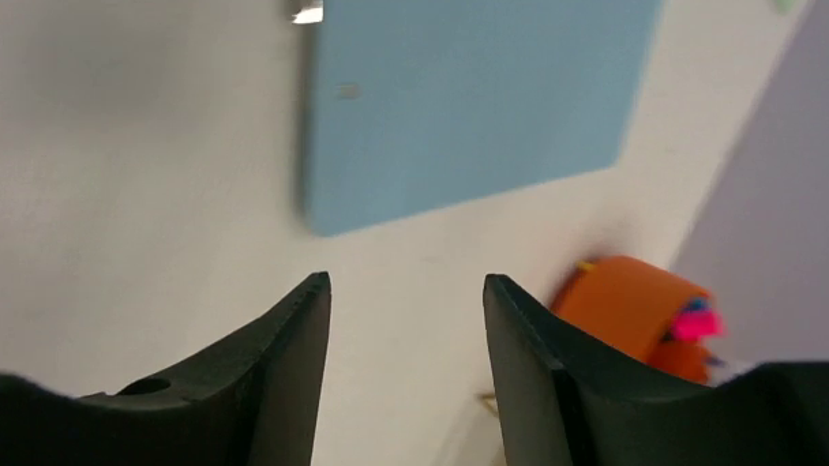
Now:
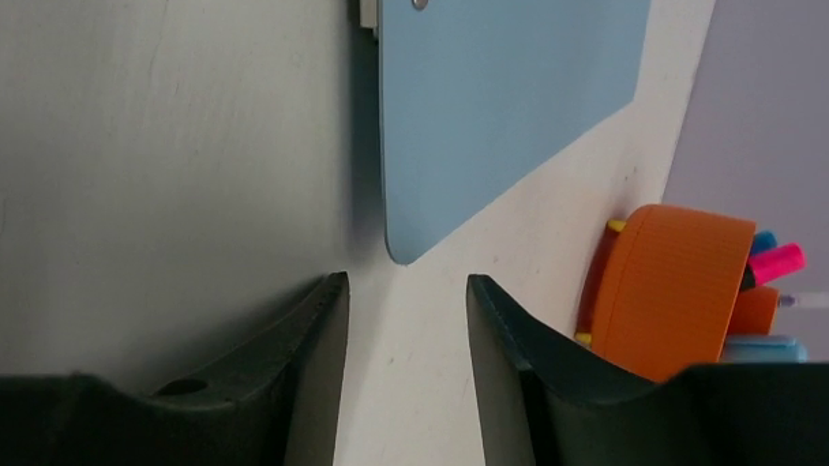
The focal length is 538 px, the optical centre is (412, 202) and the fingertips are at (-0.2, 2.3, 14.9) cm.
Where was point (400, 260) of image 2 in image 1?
[310, 236]
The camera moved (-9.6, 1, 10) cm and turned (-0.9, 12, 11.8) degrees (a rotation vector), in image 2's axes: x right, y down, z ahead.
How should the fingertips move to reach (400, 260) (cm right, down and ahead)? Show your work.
In image 1: (310, 236)
Lens distortion: small
Without the rotation = (310, 236) rotated by (0.9, -12, -11.8) degrees = (197, 263)
Parallax in x = 197 - 400 = -203 px
Pixels from centre = 197 - 412 = -215 px
Depth = (focal length × move right - pixels from centre × move ahead) / parallax = (538 × (-9.6) - (-215) × 10) / (-203) = (-5164.8 - (-2150)) / (-203) = -3014.8 / (-203) = 14.9 cm
Right of the camera = (x - centre x) × depth / focal length = (400 - 412) × 14.9 / 538 = -0.3 cm
Down from the camera = (y - centre y) × depth / focal length = (260 - 202) × 14.9 / 538 = 1.6 cm
Offset = (right, down, depth) - fingertips = (-0.3, 1.6, 14.9) - (-0.2, 2.3, 14.9) = (-0.1, -0.7, 0.0) cm
Between the fingers? yes
